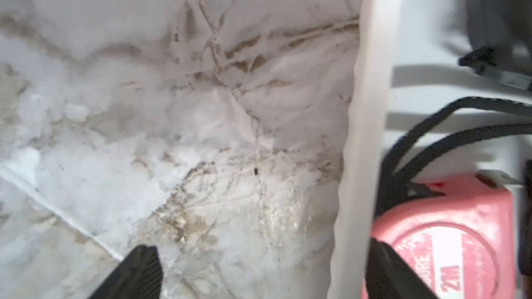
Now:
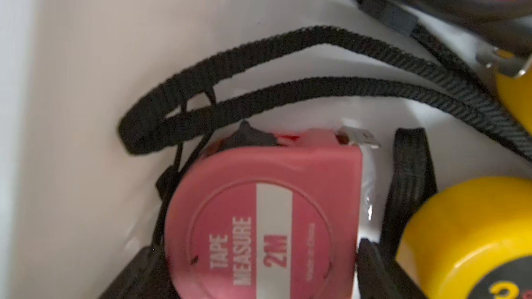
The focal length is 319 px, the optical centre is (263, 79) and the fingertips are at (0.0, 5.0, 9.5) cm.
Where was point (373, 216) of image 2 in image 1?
[518, 237]
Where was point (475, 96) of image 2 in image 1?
out of view
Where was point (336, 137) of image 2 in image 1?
[483, 182]
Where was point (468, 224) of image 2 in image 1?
out of view
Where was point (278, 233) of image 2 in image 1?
[451, 264]
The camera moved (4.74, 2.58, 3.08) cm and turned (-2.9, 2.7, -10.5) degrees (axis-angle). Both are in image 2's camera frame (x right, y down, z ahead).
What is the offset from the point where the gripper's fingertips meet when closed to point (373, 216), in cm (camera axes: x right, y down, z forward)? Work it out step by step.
In image 1: (518, 237)
Lens distortion: small
With the camera's turn undone = (518, 237) rotated by (2.9, -2.7, 10.5) degrees = (459, 252)
Shift in x = 459 − 373 = 86 px
Pixels from centre = 459 − 263 = 196 px
Depth = (focal length × move right − pixels from centre × move ahead) ÷ shift = (319 × 4.74 − 196 × 3.08) ÷ 86 = (1512.06 − 603.68) ÷ 86 = 908.38 ÷ 86 = 10.6 cm
Right of the camera ≈ 3.6 cm
Down from the camera ≈ 4.2 cm
From the fingertips = (right, down, depth) − fingertips = (3.6, 4.2, 10.6) − (0.0, 5.0, 9.5) = (3.6, -0.8, 1.1) cm
Between the fingers? maybe
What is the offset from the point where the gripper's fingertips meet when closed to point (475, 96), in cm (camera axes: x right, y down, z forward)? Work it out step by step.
In image 1: out of view, so can't triangulate
Estimated depth ≈ 9.3 cm
Right of the camera = (x − centre x) × depth ÷ focal length = (475 − 263) × 9.3 ÷ 319 = 6.2 cm
Down from the camera = (y − centre y) × depth ÷ focal length = (96 − 79) × 9.3 ÷ 319 = 0.5 cm
From the fingertips = (right, down, depth) − fingertips = (6.2, 0.5, 9.3) − (0.0, 5.0, 9.5) = (6.2, -4.5, -0.2) cm
Between the fingers? no
